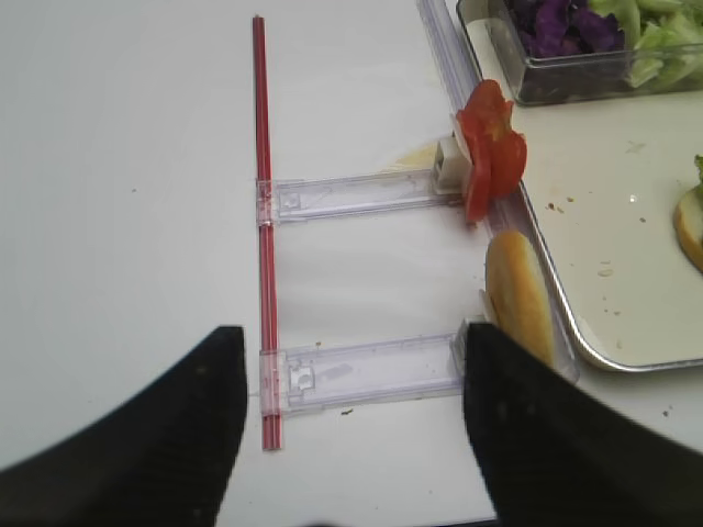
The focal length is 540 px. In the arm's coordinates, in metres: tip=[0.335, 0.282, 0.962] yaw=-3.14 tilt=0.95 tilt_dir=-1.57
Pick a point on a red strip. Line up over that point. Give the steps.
Red strip: at (271, 430)
Spot straight below the gripper: (351, 496)
Offset right in the image ≈ -0.046 m
Offset up in the image ≈ 0.034 m
Image right, in the arm's axes = (cos(yaw), sin(yaw)) = (cos(-3.14), sin(-3.14)) = (-1.000, -0.002)
Image up, in the arm's axes = (-sin(yaw), cos(yaw)) = (0.002, -1.000)
Move = offset right × image right + offset up × image up = -0.046 × (-1.000, -0.002) + 0.034 × (0.002, -1.000) = (0.046, -0.034) m
Target = tip + move = (0.335, 0.282) + (0.046, -0.034) = (0.381, 0.248) m
Length of the move = √(0.046² + (-0.034)²) = 0.057 m
Already lined up (within 0.02 m)? 0.057 ≥ 0.02, so no
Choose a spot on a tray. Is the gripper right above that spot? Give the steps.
Tray: at (609, 172)
Spot straight below the gripper: (351, 496)
Offset right in the image ≈ 0.195 m
Offset up in the image ≈ 0.220 m
Image right, in the arm's axes = (cos(yaw), sin(yaw)) = (cos(-3.14), sin(-3.14)) = (-1.000, -0.002)
Image up, in the arm's axes = (-sin(yaw), cos(yaw)) = (0.002, -1.000)
Move = offset right × image right + offset up × image up = 0.195 × (-1.000, -0.002) + 0.220 × (0.002, -1.000) = (-0.195, -0.220) m
Target = tip + move = (0.335, 0.282) + (-0.195, -0.220) = (0.140, 0.062) m
Length of the move = √((-0.195)² + (-0.220)²) = 0.294 m
Lined up (within 0.02 m)? 0.294 ≥ 0.02, so no
